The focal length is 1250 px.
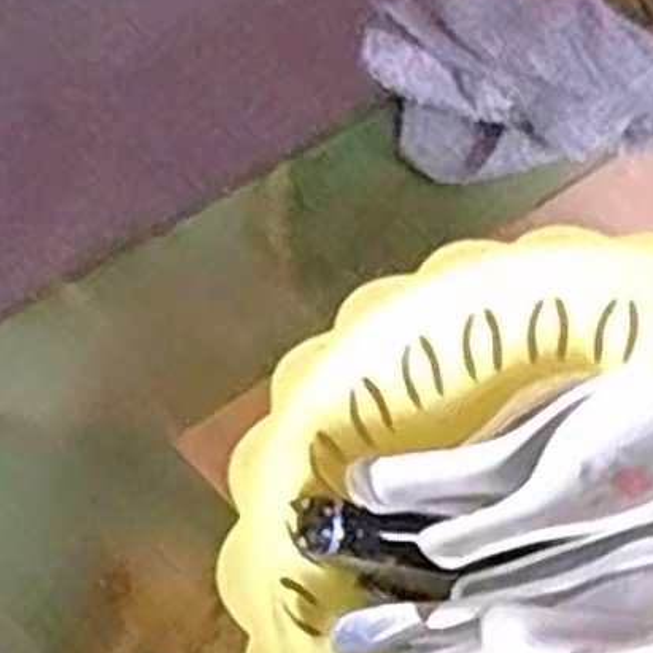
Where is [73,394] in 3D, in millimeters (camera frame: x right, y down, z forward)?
(-96, 26, 487)

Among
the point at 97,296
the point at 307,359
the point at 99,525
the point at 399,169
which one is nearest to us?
the point at 307,359

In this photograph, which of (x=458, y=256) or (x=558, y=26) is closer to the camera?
(x=458, y=256)

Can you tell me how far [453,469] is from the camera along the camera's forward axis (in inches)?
16.06

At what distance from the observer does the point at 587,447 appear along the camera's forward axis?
0.428 metres

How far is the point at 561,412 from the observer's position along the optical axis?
431 mm

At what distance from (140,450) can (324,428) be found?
0.283ft

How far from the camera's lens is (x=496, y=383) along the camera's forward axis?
18.28 inches

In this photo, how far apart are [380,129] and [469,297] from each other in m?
0.159

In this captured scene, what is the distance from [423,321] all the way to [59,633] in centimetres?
16.4

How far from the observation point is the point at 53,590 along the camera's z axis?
443mm

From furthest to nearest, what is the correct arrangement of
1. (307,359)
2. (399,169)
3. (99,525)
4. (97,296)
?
(399,169) → (97,296) → (99,525) → (307,359)

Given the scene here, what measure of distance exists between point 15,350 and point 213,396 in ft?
0.258

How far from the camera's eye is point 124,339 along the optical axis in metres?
0.501

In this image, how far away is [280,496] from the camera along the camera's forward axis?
39.8cm

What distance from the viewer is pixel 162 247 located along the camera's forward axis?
535 millimetres

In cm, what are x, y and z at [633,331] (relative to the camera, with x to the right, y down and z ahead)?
(11.5, 0.2, 46.4)

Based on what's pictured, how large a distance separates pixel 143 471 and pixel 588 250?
0.601ft

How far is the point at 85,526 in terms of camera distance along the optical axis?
0.457m

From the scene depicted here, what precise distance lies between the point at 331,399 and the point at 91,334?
122 mm

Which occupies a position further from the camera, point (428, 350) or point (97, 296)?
point (97, 296)

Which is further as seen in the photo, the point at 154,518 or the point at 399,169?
the point at 399,169

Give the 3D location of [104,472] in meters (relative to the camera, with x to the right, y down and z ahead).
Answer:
(-0.082, 0.054, 0.470)
